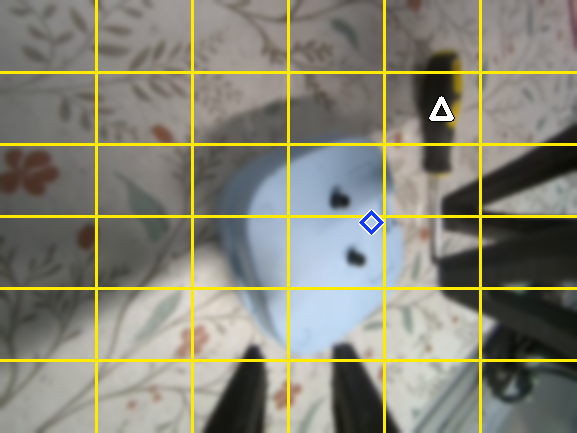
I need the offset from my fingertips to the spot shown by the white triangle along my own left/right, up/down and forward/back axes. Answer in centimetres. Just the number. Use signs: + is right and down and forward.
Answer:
(+10.3, -5.2, +14.2)
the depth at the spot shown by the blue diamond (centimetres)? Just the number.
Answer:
14.2
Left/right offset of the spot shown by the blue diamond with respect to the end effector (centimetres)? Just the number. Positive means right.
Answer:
+3.9
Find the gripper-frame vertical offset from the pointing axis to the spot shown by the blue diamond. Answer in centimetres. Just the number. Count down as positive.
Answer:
-1.4
